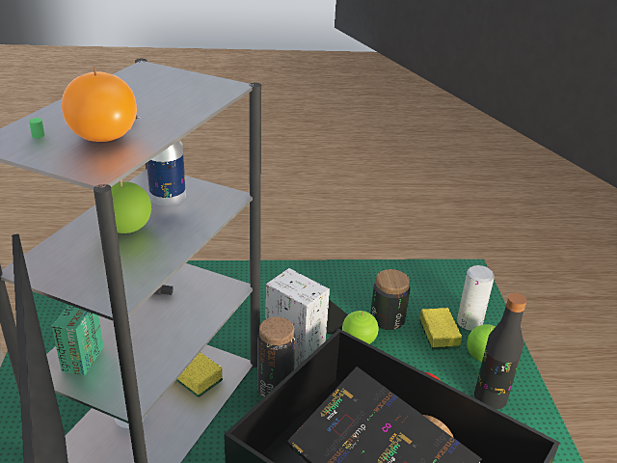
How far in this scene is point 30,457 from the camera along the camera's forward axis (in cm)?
54.0

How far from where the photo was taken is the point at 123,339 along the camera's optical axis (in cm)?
82.4

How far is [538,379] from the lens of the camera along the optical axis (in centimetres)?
128.7

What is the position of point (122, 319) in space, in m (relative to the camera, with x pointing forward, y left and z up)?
(0.808, 0.221, -0.105)

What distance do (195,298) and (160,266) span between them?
0.244 meters

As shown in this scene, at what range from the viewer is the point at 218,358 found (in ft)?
4.233

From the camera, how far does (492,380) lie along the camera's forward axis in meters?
1.186

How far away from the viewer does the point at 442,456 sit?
3.147ft

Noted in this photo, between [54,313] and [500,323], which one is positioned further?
[54,313]

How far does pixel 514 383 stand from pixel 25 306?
0.910 meters

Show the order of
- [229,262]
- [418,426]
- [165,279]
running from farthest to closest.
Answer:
[229,262]
[418,426]
[165,279]

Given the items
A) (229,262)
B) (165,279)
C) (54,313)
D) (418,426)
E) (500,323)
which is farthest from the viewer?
(229,262)

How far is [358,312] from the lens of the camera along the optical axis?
1332mm

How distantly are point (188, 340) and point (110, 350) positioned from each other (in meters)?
0.118

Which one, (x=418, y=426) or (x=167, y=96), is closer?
(x=167, y=96)

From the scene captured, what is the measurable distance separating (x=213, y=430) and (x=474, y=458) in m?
0.443

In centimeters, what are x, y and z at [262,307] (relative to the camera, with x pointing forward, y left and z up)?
(143.0, 9.7, -16.0)

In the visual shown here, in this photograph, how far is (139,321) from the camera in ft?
3.586

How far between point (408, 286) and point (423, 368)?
16.1 cm

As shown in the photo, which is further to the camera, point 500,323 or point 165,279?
point 500,323

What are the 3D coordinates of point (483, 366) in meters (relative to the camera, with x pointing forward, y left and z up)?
(1.195, -0.308, -0.237)

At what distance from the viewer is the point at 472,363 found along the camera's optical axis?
51.83 inches

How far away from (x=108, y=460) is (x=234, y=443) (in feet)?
0.789
